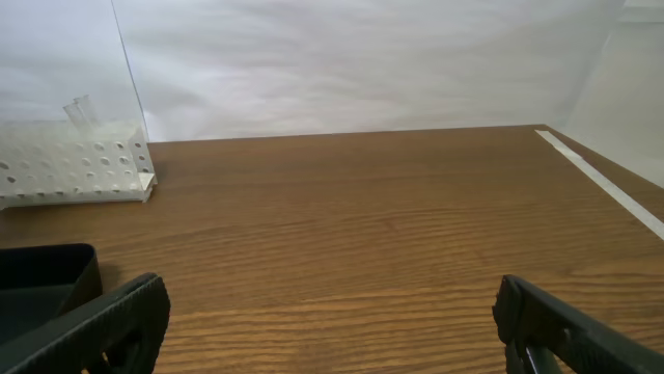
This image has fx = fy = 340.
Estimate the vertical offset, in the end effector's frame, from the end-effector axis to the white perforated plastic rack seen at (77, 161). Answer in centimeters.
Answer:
Down: 8.9 cm
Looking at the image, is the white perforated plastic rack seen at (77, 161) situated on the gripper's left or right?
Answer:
Left
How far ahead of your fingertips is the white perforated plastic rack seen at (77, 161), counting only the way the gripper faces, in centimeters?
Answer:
29.7 cm
